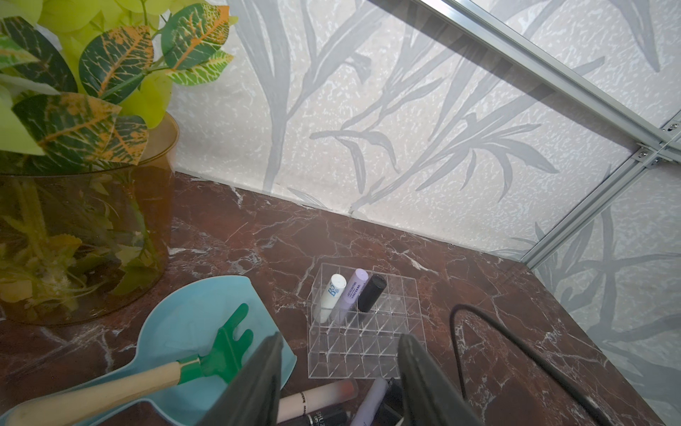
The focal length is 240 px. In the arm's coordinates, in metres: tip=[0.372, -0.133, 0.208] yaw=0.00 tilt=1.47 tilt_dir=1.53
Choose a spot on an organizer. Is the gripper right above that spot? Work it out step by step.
Organizer: pixel (351, 343)
Spot straight below the gripper: below the image
Offset right in the image ≈ 0.092 m
Offset up in the image ≈ 0.119 m
Image right, in the arm's axes = (cos(yaw), sin(yaw)) = (cos(0.00), sin(0.00)) = (1.000, 0.000)
Image up, in the arm's axes = (-sin(yaw), cos(yaw)) = (0.000, 1.000)
Move = offset right * image right + offset up * image up = 0.092 * (1.000, 0.000) + 0.119 * (0.000, 1.000) = (0.092, 0.119) m
New position = tip + move = (0.372, -0.133) + (0.092, 0.119) = (0.464, -0.014) m
Distance to move = sqrt(0.092^2 + 0.119^2) = 0.150 m
Lined up (within 0.02 m)? 0.150 >= 0.02, so no
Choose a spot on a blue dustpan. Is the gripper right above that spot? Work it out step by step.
Blue dustpan: pixel (183, 323)
Spot straight below the gripper: below the image
Offset right in the image ≈ -0.104 m
Offset up in the image ≈ 0.103 m
Image right, in the arm's axes = (cos(yaw), sin(yaw)) = (cos(0.00), sin(0.00)) = (1.000, 0.000)
Image up, in the arm's axes = (-sin(yaw), cos(yaw)) = (0.000, 1.000)
Move = offset right * image right + offset up * image up = -0.104 * (1.000, 0.000) + 0.103 * (0.000, 1.000) = (-0.104, 0.103) m
New position = tip + move = (0.372, -0.133) + (-0.104, 0.103) = (0.268, -0.030) m
Distance to move = sqrt((-0.104)^2 + 0.103^2) = 0.146 m
Lined up (within 0.02 m)? 0.146 >= 0.02, so no
